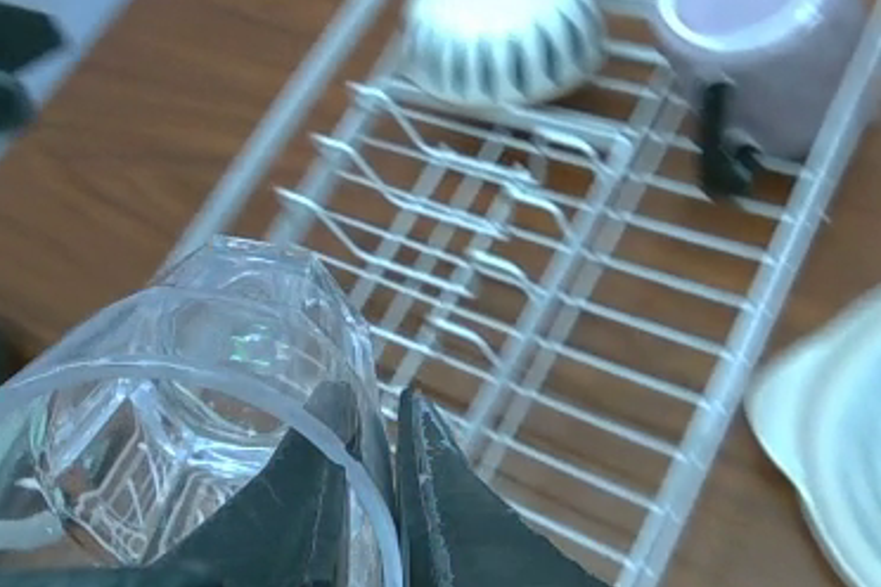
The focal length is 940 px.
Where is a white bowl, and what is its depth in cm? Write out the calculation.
Position in the image: (503, 29)
Edge pixels: (405, 15), (605, 36)
Size in the image = √((605 - 405)² + (36 - 15)²) = 201 px
True size ≈ 10.9 cm
Depth = focal length · true size / size in the image = 940 · 10.9 / 201 = 51.0 cm
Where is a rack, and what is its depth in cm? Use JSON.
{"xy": [541, 263], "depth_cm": 52.2}
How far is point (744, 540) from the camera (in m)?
0.416
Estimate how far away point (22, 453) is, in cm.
13.8
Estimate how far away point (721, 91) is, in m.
0.403
